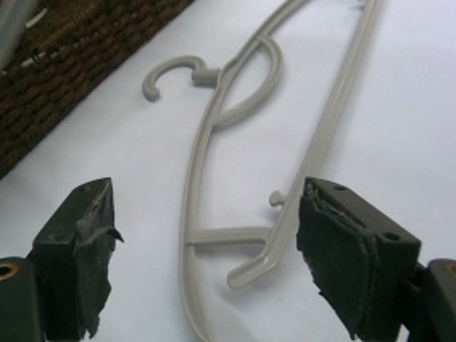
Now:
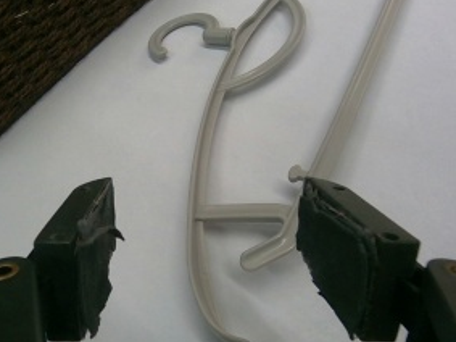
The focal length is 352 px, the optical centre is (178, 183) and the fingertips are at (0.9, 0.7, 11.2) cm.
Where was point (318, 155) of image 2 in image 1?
[295, 180]
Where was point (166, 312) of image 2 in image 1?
[161, 330]
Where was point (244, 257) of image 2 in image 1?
[230, 276]
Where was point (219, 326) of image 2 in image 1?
[209, 340]
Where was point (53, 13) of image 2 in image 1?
[56, 61]
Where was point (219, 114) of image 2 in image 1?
[208, 146]
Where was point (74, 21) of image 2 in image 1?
[75, 67]
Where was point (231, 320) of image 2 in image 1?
[220, 335]
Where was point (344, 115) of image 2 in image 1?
[318, 144]
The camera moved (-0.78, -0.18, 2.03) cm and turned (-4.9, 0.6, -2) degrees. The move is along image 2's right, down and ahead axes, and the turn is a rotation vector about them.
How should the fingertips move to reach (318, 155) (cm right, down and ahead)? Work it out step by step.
Same point in image 1: (295, 180)
Lens distortion: small
With the camera's turn undone = (295, 180) rotated by (4.9, -0.6, 2) degrees = (292, 154)
Disparity in x = 292 - 318 = -26 px
Pixels from centre = 292 - 178 = 114 px
Depth = (focal length × move right - pixels from centre × move ahead) / disparity = (352 × (-0.78) - 114 × 2.03) / (-26) = (-274.56 - 231.42) / (-26) = -505.98 / (-26) = 19.5 cm
Right of the camera = (x - centre x) × depth / focal length = (318 - 178) × 19.5 / 352 = 7.8 cm
Down from the camera = (y - centre y) × depth / focal length = (155 - 183) × 19.5 / 352 = -1.6 cm
From the fingertips = (right, down, depth) - fingertips = (7.8, -1.6, 19.5) - (0.9, 0.7, 11.2) = (6.9, -2.3, 8.3) cm
Would the fingertips close on that exact spot? no
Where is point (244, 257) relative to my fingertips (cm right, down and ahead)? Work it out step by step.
Same point in image 1: (230, 276)
Lens distortion: small
With the camera's turn undone = (230, 276) rotated by (4.9, -0.6, 2) degrees = (223, 246)
Disparity in x = 223 - 244 = -21 px
Pixels from centre = 223 - 178 = 45 px
Depth = (focal length × move right - pixels from centre × move ahead) / disparity = (352 × (-0.78) - 45 × 2.03) / (-21) = (-274.56 - 91.35) / (-21) = -365.91 / (-21) = 17.4 cm
Right of the camera = (x - centre x) × depth / focal length = (244 - 178) × 17.4 / 352 = 3.3 cm
Down from the camera = (y - centre y) × depth / focal length = (257 - 183) × 17.4 / 352 = 3.7 cm
From the fingertips = (right, down, depth) - fingertips = (3.3, 3.7, 17.4) - (0.9, 0.7, 11.2) = (2.4, 3.0, 6.2) cm
Would the fingertips close on that exact spot? no
